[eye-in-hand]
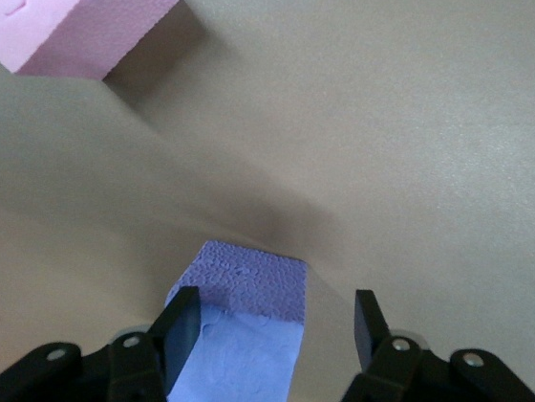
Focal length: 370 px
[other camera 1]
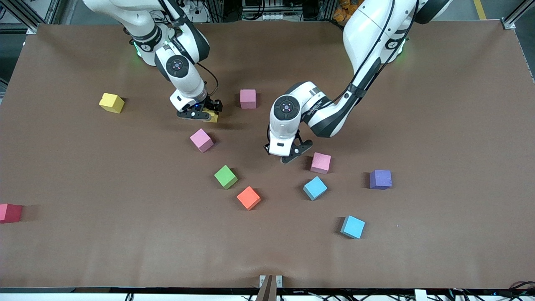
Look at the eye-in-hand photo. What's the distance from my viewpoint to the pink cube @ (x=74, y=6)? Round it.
Looks like 13 cm.
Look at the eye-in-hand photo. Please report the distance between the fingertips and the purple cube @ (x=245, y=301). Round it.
Distance is 2 cm.
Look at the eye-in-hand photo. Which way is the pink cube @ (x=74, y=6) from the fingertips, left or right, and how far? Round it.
Probably 7 cm left.
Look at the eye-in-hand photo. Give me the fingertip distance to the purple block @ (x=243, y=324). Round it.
2 cm from the fingertips.
